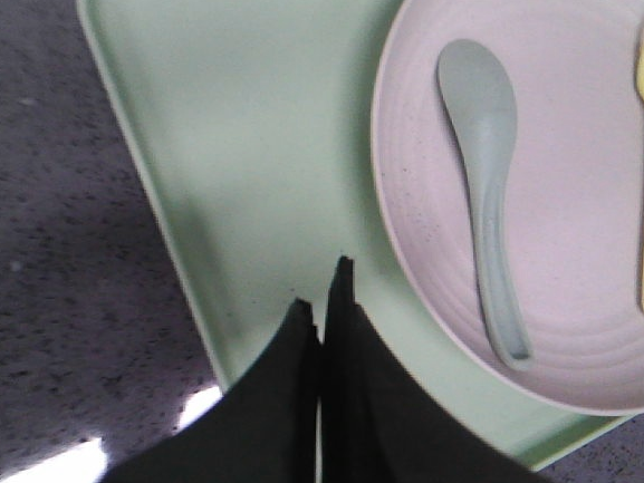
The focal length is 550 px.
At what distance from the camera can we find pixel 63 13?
22.0cm

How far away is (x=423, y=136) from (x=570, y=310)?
0.114 m

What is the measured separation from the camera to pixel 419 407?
8.2cm

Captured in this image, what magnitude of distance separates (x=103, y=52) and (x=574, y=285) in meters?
0.239

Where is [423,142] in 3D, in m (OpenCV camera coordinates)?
(0.047, -0.046, 0.253)

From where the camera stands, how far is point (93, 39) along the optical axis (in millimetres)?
210

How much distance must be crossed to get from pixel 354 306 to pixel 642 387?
0.204 metres

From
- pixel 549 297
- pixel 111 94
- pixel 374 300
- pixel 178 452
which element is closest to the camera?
pixel 178 452

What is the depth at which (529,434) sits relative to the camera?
10.31 inches

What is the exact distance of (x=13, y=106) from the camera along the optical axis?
0.214 m

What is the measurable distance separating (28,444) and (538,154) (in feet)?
0.841

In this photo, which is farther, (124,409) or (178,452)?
(124,409)

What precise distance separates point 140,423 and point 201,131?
12.0cm

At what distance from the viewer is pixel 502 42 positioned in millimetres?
271

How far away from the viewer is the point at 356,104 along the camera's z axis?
24.8cm

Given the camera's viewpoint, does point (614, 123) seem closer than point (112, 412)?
No

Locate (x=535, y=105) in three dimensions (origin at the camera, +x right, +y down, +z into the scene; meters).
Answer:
(0.108, -0.069, 0.273)

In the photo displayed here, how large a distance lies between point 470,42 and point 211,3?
0.124m

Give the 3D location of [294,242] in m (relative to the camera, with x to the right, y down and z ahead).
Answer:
(-0.012, 0.000, 0.237)

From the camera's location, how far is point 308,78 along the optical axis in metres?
0.242

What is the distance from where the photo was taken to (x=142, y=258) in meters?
0.224

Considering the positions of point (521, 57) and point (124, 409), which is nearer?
point (124, 409)

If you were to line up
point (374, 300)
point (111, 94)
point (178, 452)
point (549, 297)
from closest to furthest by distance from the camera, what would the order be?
point (178, 452)
point (111, 94)
point (374, 300)
point (549, 297)
